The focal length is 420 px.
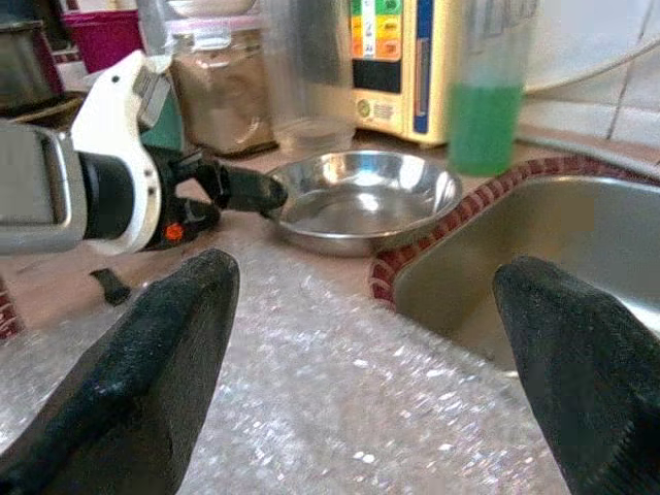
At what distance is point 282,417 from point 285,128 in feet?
1.15

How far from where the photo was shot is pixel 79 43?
59.5 centimetres

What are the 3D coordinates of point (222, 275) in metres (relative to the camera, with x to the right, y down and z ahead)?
(-0.023, 0.007, 0.090)

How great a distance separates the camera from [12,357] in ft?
0.69

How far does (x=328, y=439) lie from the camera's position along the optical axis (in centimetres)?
15.5

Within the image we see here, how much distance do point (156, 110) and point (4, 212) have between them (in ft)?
0.36

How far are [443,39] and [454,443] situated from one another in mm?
337

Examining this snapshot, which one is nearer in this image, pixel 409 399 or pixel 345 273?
pixel 409 399

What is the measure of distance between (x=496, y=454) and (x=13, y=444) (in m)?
0.14

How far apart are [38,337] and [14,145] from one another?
10.2cm

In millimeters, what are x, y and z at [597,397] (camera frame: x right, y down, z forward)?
(42, 24, 64)

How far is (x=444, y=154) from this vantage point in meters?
0.43

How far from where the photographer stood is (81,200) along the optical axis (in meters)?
0.21

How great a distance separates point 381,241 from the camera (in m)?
0.28

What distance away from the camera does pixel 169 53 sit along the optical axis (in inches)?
18.00

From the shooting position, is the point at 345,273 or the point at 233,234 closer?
the point at 345,273

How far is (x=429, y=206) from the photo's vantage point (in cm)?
33.2

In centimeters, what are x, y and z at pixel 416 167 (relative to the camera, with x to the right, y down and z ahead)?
(7.4, -6.5, 35.4)

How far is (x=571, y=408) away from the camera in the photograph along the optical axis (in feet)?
0.23

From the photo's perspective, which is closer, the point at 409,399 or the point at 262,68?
the point at 409,399

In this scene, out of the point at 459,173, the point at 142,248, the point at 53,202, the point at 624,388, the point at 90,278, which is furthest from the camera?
the point at 459,173

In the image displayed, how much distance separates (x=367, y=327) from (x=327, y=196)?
0.19m

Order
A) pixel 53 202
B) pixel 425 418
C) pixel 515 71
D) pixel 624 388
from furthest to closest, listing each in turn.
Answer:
1. pixel 515 71
2. pixel 53 202
3. pixel 425 418
4. pixel 624 388
